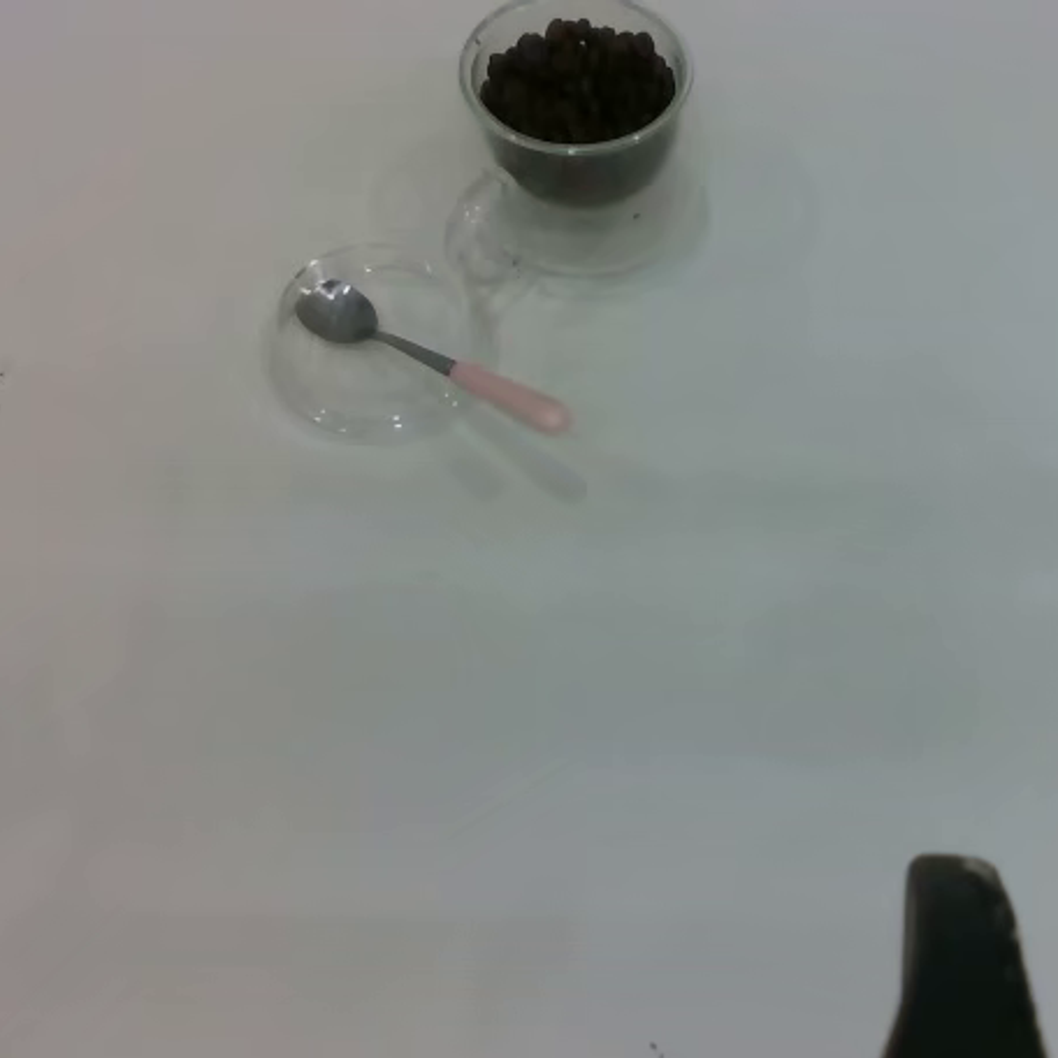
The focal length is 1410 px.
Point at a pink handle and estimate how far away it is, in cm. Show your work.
Location: (546, 416)
Opposite edges: (452, 367), (566, 424)
Span in the image = √((566 − 452)² + (424 − 367)²) = 127 px
Real span ≈ 5.1 cm
Depth = focal length × real span / span in the image = 1410 × 5.1 / 127 = 56.6 cm
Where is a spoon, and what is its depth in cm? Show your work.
Location: (335, 312)
Opposite edges: (303, 295), (566, 427)
Span in the image = √((566 − 303)² + (427 − 295)²) = 294 px
Real span ≈ 11.9 cm
Depth = focal length × real span / span in the image = 1410 × 11.9 / 294 = 57.1 cm
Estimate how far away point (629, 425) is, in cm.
53.9
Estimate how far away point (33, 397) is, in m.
0.532
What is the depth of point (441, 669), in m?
0.488
